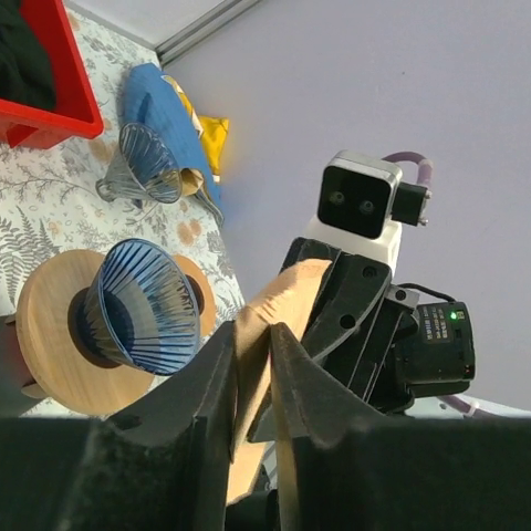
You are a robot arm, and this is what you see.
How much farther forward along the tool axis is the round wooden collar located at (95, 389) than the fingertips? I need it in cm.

6.1

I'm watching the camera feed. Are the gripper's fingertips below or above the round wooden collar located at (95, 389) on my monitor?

above

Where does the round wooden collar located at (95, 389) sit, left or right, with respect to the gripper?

left

